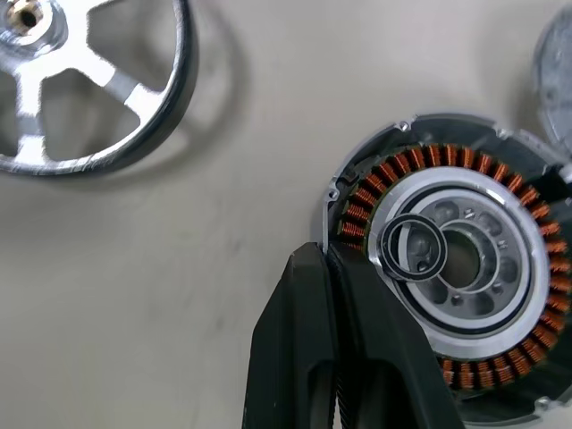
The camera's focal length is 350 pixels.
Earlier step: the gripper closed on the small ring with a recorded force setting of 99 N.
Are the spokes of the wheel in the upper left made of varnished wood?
No, the spokes of the wheel are silver-coloured and appear to be metal.
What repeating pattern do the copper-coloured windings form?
The windings form a ring of evenly spaced bundles that radiate outward.
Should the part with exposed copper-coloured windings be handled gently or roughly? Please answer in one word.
Gently
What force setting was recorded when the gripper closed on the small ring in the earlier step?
The recorded force setting was 99 N.
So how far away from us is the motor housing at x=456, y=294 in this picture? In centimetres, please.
It's roughly 10.4 centimeters from the lens.
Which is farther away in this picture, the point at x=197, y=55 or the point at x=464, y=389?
The point at x=197, y=55 is more distant.
